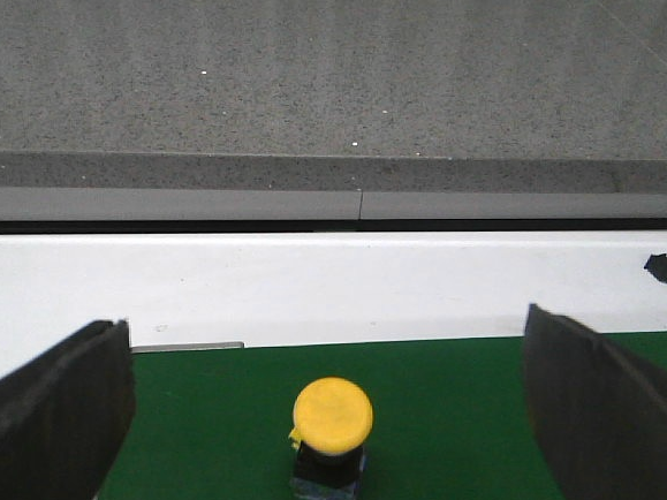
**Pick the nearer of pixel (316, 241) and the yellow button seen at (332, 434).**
yellow button seen at (332, 434)

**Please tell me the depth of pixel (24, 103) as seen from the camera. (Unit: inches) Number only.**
21.4

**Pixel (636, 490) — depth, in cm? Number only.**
7.5

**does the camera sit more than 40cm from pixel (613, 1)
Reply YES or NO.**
YES

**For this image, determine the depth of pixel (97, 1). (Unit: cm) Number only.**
73.1

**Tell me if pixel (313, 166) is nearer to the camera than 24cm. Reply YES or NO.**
NO

